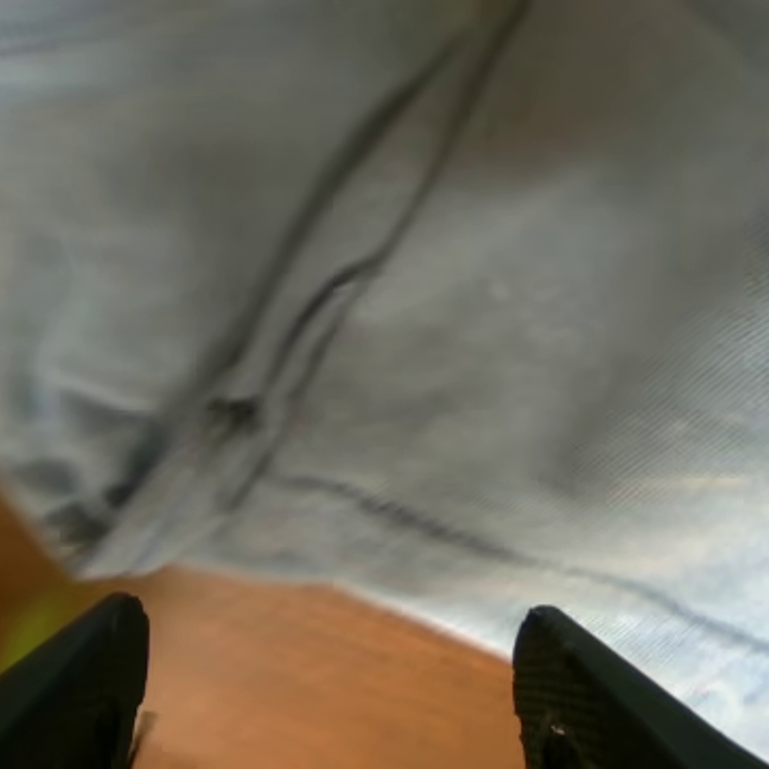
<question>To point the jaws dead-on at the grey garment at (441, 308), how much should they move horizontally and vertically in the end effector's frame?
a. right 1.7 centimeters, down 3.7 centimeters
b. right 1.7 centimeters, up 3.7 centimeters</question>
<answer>b. right 1.7 centimeters, up 3.7 centimeters</answer>
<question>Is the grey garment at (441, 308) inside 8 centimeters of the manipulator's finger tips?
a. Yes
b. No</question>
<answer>a. Yes</answer>
